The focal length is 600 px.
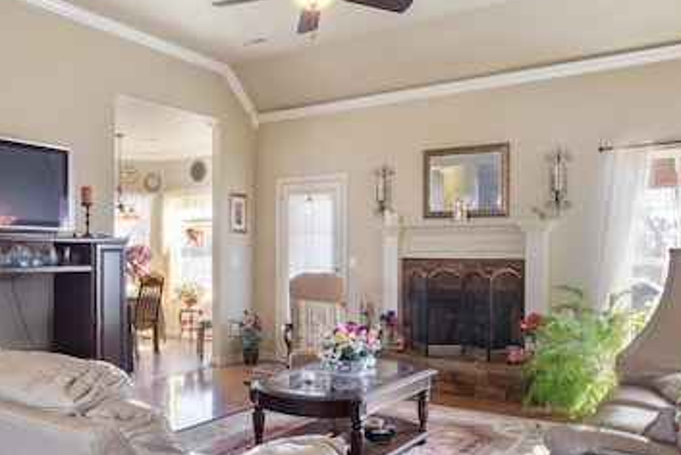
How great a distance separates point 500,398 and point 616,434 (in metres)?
3.27

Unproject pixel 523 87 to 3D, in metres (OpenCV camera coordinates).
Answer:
(1.75, -1.35, 6.20)

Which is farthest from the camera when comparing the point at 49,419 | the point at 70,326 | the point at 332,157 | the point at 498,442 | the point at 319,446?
the point at 332,157

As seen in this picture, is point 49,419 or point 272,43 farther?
point 272,43

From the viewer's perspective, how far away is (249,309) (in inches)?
292

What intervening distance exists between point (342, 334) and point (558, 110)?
348cm

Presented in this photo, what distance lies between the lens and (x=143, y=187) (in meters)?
9.92

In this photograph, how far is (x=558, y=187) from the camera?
5.92 metres

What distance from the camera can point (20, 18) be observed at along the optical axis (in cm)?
488

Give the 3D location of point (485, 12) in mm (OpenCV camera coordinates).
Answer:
(1249, -1891, 5630)

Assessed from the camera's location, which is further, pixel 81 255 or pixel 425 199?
pixel 425 199

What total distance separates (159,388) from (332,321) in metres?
1.97

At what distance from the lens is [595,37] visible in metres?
5.67

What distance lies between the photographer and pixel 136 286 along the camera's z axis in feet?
29.3

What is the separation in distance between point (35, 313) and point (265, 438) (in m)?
2.43

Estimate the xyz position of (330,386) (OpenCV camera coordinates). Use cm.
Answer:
(-7, 94, 355)

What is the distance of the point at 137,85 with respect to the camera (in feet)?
19.6

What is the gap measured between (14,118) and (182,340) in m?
5.06

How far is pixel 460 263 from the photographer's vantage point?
248 inches

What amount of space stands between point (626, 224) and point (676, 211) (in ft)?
1.26

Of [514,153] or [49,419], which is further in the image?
[514,153]

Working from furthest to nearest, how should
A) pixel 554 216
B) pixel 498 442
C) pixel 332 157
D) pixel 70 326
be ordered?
pixel 332 157, pixel 554 216, pixel 70 326, pixel 498 442

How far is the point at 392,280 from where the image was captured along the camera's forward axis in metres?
6.56
